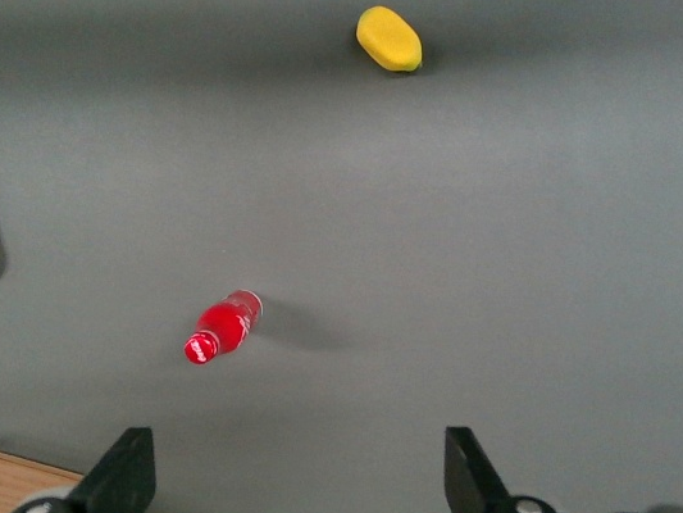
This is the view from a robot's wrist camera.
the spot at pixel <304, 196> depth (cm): 60.6
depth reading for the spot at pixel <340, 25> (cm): 57.4
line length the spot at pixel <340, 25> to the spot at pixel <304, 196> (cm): 19.6
